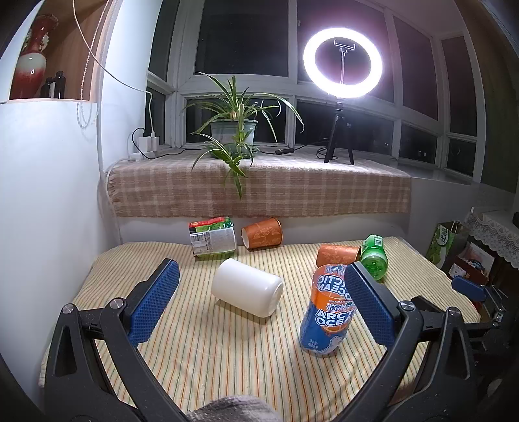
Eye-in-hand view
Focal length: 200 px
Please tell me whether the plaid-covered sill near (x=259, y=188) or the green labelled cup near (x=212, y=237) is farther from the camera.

the plaid-covered sill

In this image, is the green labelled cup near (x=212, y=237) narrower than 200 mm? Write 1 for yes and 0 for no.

1

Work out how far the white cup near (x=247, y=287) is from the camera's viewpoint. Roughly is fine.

269 mm

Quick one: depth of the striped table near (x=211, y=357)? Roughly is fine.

205 mm

